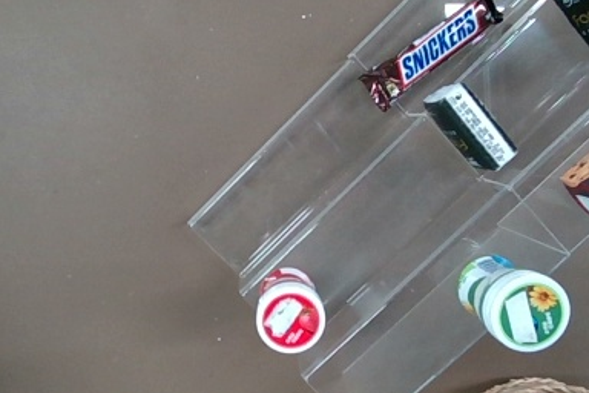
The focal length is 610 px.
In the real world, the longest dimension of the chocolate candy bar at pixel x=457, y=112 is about 0.074 metres.
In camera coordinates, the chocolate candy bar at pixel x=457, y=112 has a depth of 0.446 metres.
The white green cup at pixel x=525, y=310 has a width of 0.049 metres.
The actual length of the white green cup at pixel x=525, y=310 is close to 0.080 metres.
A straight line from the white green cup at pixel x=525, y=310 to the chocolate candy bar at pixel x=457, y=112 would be 0.154 metres long.
